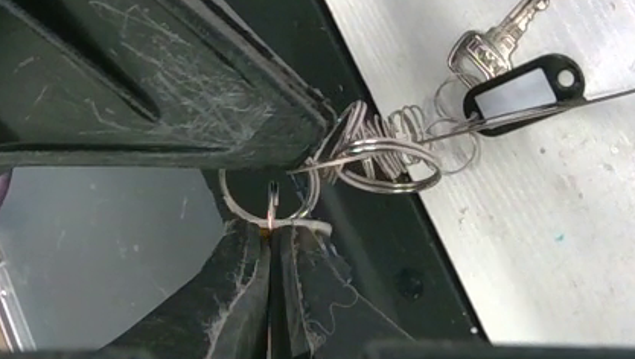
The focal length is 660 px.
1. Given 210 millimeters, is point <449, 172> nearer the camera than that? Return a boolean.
False
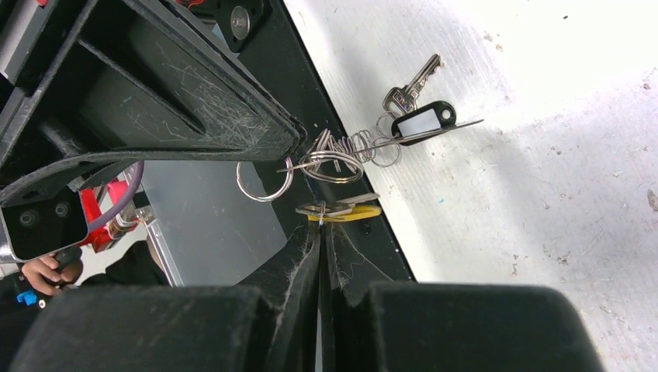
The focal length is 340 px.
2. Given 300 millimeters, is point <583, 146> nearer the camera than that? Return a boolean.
True
